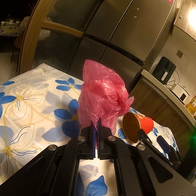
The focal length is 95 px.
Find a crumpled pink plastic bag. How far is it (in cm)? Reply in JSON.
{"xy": [104, 96], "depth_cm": 11.9}
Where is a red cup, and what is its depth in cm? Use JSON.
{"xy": [138, 127], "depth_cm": 20.3}
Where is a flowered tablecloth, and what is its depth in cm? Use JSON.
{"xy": [20, 107], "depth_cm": 14.2}
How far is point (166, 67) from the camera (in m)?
0.841
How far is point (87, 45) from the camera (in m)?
0.890
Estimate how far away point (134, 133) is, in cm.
21.2
